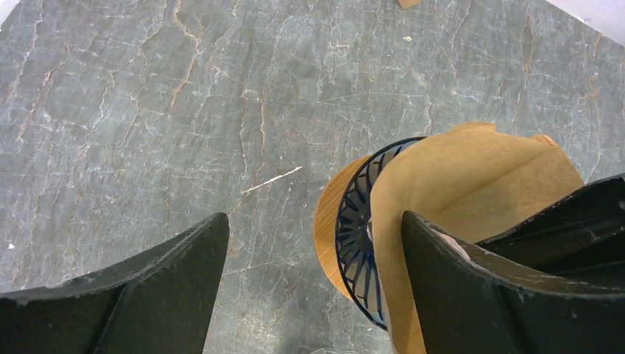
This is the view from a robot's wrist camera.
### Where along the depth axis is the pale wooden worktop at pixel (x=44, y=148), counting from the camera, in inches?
I don't see any pale wooden worktop in this image.

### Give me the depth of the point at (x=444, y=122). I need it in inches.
It's roughly 14.7 inches from the lens.

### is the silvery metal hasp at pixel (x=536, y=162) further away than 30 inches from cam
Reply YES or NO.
I can't see the silvery metal hasp here.

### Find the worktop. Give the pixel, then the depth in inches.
(x=148, y=110), 12.9 inches

